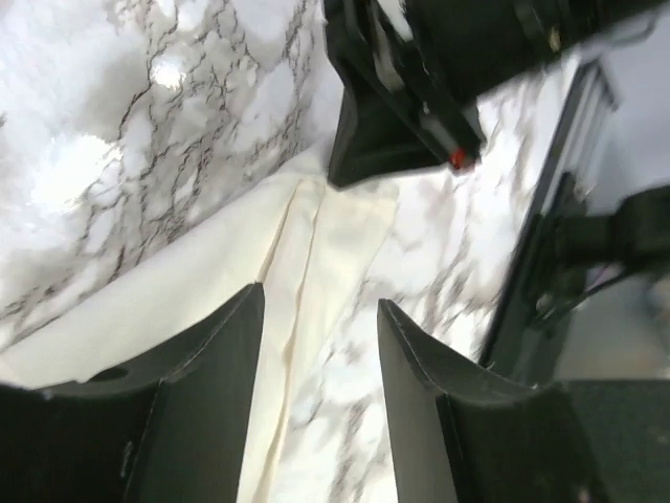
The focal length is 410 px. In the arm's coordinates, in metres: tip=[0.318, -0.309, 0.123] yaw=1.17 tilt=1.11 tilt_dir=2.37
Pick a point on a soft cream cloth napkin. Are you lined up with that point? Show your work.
Soft cream cloth napkin: pixel (306, 238)
Going straight down, the gripper lands at: (218, 307)
Offset right in the picture ≈ 0.051 m
Offset up in the picture ≈ 0.042 m
Picture right, in the arm's axes = (cos(yaw), sin(yaw)) = (cos(1.17), sin(1.17)) = (0.390, 0.921)
Picture up, in the arm's axes = (-sin(yaw), cos(yaw)) = (-0.921, 0.390)
Move = offset right · picture right + offset up · picture up = 0.051 · (0.390, 0.921) + 0.042 · (-0.921, 0.390) = (-0.019, 0.063) m
New position = tip + move = (0.318, -0.309) + (-0.019, 0.063) = (0.299, -0.246) m
Distance to move = √((-0.019)² + 0.063²) = 0.066 m
Lined up (within 0.02 m)? 0.066 ≥ 0.02, so no
